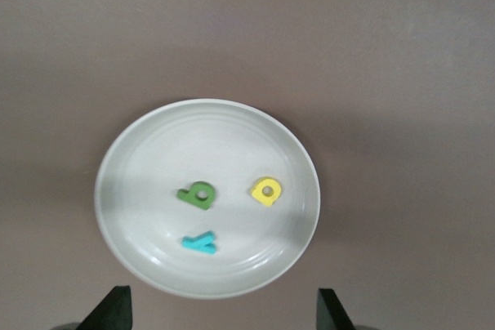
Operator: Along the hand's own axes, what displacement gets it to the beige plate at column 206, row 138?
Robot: 0.025 m left, 0.083 m up and 0.126 m forward
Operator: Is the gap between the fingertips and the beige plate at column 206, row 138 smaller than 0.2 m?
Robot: yes
